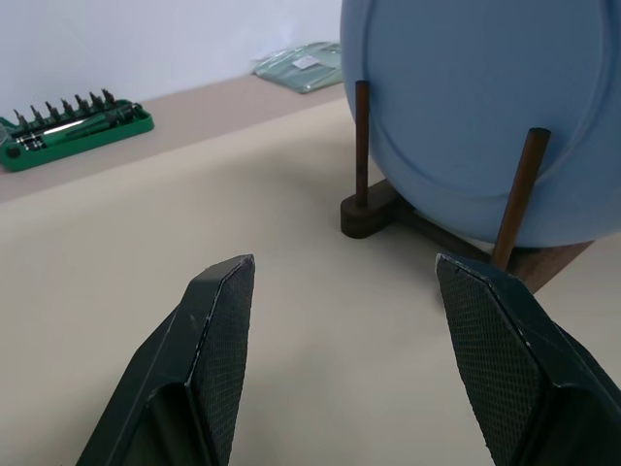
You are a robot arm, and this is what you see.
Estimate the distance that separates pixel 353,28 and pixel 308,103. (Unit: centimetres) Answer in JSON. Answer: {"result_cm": 27.6}
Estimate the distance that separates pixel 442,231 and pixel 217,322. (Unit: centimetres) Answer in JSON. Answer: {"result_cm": 19.3}
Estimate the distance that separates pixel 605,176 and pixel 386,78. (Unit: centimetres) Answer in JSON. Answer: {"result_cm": 11.3}
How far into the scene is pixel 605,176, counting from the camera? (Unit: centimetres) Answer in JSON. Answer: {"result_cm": 14.4}
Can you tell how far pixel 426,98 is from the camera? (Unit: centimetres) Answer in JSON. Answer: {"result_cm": 19.1}
